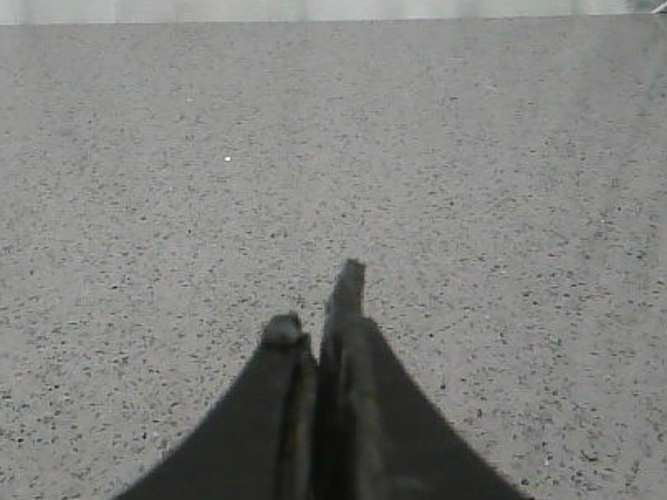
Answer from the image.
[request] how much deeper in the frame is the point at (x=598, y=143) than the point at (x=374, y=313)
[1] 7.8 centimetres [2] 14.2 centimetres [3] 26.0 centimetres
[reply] 2
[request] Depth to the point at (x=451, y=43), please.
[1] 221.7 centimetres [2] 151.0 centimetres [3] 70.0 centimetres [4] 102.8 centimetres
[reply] 3
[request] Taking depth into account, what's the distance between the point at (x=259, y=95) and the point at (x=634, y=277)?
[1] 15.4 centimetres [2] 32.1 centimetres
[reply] 2
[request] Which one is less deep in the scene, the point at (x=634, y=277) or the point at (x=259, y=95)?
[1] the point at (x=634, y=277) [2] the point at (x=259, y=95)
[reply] 1
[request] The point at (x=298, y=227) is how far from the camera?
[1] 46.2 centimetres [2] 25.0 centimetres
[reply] 1
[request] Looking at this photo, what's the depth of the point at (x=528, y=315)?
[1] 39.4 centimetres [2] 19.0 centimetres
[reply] 1
